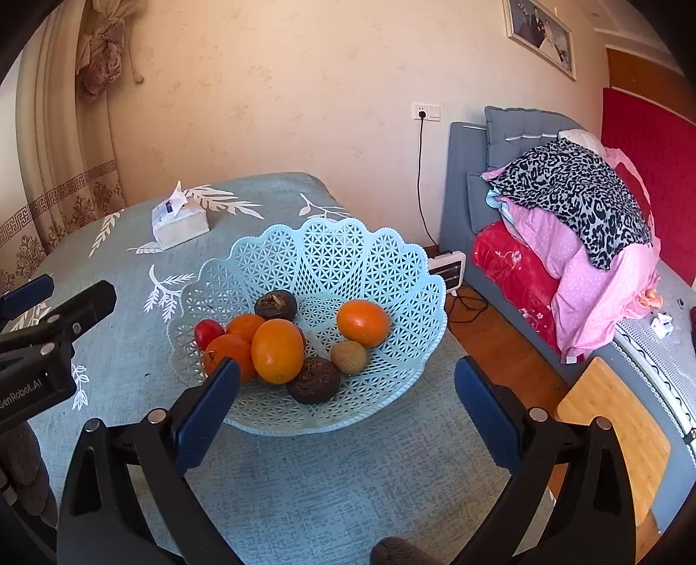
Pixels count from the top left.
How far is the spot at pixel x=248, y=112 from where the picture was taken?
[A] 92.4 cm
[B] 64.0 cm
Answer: A
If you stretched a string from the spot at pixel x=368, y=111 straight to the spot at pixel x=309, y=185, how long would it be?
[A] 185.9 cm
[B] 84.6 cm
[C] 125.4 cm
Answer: B
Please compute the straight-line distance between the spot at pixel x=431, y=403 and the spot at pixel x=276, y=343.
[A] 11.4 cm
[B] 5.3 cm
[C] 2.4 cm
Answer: A
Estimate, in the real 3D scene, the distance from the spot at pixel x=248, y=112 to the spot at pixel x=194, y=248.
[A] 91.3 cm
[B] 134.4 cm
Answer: A
